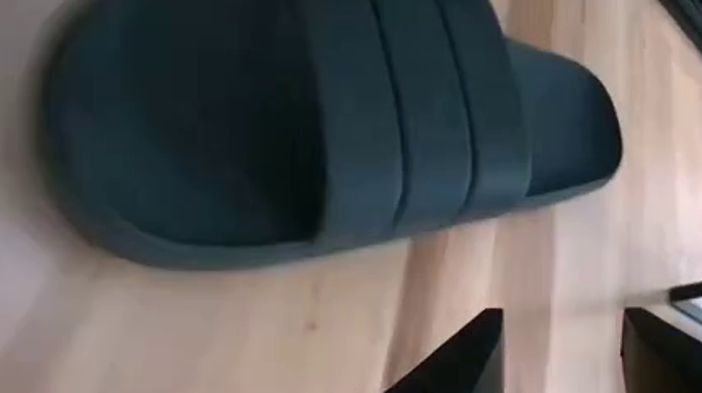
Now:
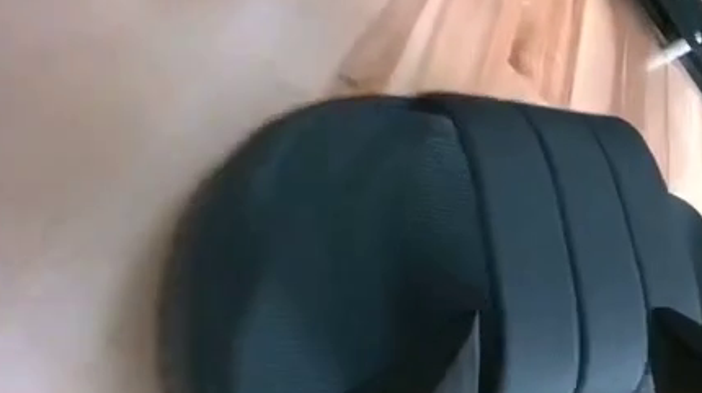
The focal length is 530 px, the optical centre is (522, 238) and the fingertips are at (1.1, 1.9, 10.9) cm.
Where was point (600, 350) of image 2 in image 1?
[423, 165]
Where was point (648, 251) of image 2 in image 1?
[476, 87]
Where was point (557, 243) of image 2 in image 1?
[378, 76]
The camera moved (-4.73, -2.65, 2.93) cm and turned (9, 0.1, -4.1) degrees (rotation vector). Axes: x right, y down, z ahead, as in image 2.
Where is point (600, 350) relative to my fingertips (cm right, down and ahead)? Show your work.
Same point in image 1: (423, 165)
Lens distortion: small
Without the rotation = (423, 165) rotated by (-9, -0.1, 4.1) degrees = (426, 242)
Parallax in x = 426 - 600 = -174 px
Pixels from centre = 426 - 522 = -96 px
Depth = (focal length * move right - pixels from centre * move ahead) / parallax = (530 * (-4.73) - (-96) * 2.93) / (-174) = (-2506.9 - (-281.28)) / (-174) = -2225.62 / (-174) = 12.8 cm
Right of the camera = (x - centre x) * depth / focal length = (600 - 522) * 12.8 / 530 = 1.9 cm
Down from the camera = (y - centre y) * depth / focal length = (350 - 238) * 12.8 / 530 = 2.7 cm
Offset = (right, down, depth) - fingertips = (1.9, 2.7, 12.8) - (1.1, 1.9, 10.9) = (0.8, 0.8, 1.9) cm
Is that point where the fingertips would close? maybe
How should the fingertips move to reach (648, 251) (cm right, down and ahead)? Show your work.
Same point in image 1: (476, 87)
Lens distortion: small
Without the rotation = (476, 87) rotated by (-9, -0.1, 4.1) degrees = (484, 171)
Parallax in x = 484 - 648 = -164 px
Pixels from centre = 484 - 522 = -38 px
Depth = (focal length * move right - pixels from centre * move ahead) / parallax = (530 * (-4.73) - (-38) * 2.93) / (-164) = (-2506.9 - (-111.34)) / (-164) = -2395.56 / (-164) = 14.6 cm
Right of the camera = (x - centre x) * depth / focal length = (648 - 522) * 14.6 / 530 = 3.5 cm
Down from the camera = (y - centre y) * depth / focal length = (251 - 238) * 14.6 / 530 = 0.4 cm
Offset = (right, down, depth) - fingertips = (3.5, 0.4, 14.6) - (1.1, 1.9, 10.9) = (2.4, -1.5, 3.7) cm
Is that point where the fingertips would close? no
